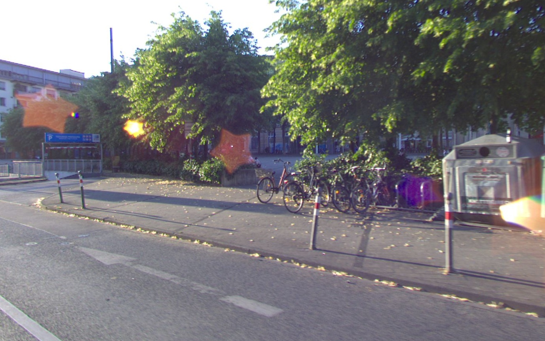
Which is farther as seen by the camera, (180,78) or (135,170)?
(135,170)

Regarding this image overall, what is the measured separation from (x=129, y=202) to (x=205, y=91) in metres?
5.88

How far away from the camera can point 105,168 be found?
35236 mm

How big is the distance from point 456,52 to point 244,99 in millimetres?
9993

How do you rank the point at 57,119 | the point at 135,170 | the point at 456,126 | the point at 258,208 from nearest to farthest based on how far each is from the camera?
1. the point at 456,126
2. the point at 258,208
3. the point at 135,170
4. the point at 57,119

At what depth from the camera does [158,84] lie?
57.9ft

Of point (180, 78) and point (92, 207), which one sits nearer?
point (92, 207)

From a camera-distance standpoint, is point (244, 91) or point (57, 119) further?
point (57, 119)

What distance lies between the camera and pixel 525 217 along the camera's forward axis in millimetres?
6678

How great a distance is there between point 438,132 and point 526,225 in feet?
9.89

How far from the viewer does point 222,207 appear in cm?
1055

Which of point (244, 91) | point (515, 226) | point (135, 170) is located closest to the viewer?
point (515, 226)

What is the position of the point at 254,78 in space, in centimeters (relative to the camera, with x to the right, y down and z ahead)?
(-78, -383, 1673)

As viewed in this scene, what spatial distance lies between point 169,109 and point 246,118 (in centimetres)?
461

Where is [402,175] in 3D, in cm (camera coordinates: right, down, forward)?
(310, 12, 948)

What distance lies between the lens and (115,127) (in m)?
24.4

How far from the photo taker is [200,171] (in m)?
16.4

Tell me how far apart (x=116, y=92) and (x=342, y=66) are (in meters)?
19.6

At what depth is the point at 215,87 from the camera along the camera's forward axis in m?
16.7

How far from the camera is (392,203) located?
9.69m

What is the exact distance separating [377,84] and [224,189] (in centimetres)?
739

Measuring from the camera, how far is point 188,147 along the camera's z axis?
22.2m

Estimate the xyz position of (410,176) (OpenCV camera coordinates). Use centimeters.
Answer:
(327, 12, 940)
